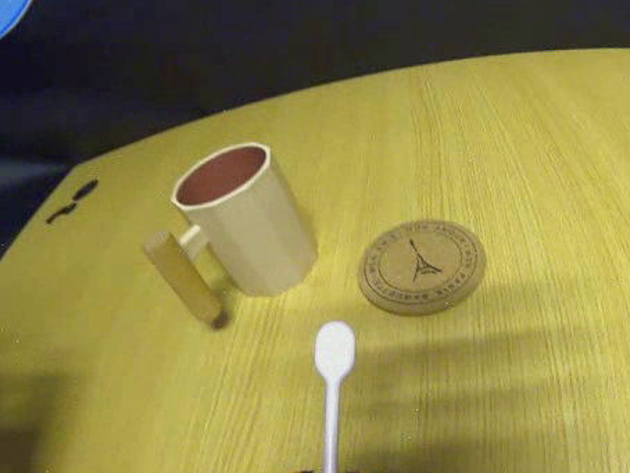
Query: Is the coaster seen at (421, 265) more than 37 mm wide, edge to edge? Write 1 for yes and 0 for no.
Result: 1
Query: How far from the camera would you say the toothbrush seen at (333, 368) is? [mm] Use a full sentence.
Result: The toothbrush seen at (333, 368) has a depth from the camera of 155 mm.
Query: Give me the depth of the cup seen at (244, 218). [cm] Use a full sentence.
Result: Measured from the camera, the cup seen at (244, 218) is 28.5 cm away.
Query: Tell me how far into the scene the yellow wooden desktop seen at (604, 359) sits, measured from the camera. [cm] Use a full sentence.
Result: The yellow wooden desktop seen at (604, 359) is at a depth of 21.0 cm.
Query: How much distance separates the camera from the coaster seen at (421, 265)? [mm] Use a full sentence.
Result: The coaster seen at (421, 265) appears at a camera distance of 309 mm.
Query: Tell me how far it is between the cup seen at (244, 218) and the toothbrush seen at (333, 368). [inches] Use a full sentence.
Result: The distance of the cup seen at (244, 218) from the toothbrush seen at (333, 368) is about 6.4 in.
